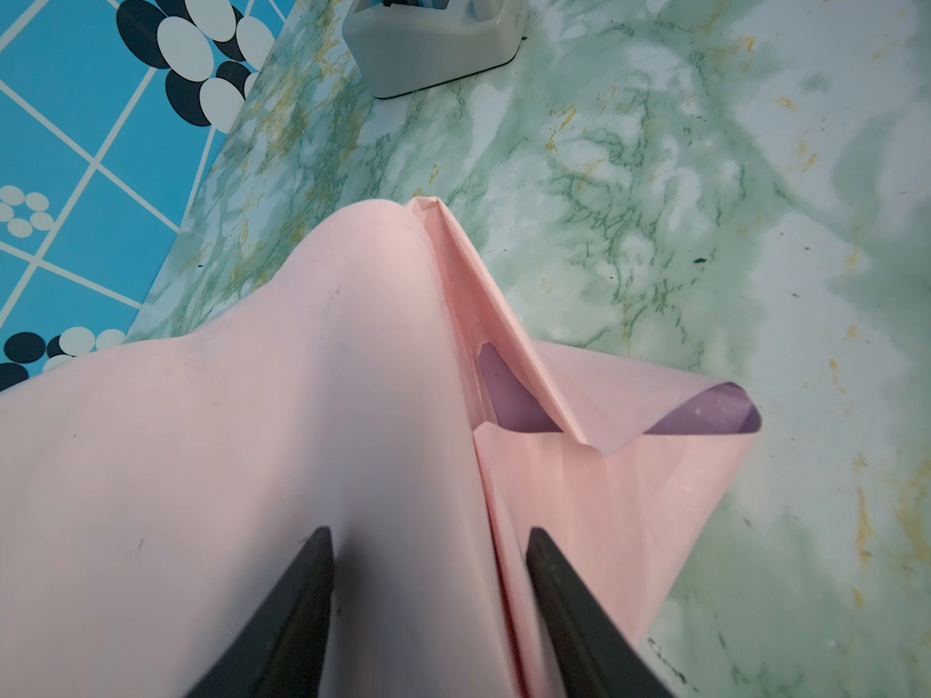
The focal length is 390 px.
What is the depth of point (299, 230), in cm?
29.1
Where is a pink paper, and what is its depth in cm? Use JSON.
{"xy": [220, 435], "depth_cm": 12.7}
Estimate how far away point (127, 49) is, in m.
0.37
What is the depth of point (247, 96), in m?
0.43
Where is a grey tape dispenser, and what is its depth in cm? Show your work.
Location: (425, 53)
Endpoints: (349, 49), (518, 49)
Span in pixels = 518 - 349 = 169 px
Actual span: about 11.4 cm
Distance = focal length * actual span / span in pixels = 390 * 11.4 / 169 = 26.3 cm
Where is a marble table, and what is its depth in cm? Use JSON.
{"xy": [692, 212], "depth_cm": 16.2}
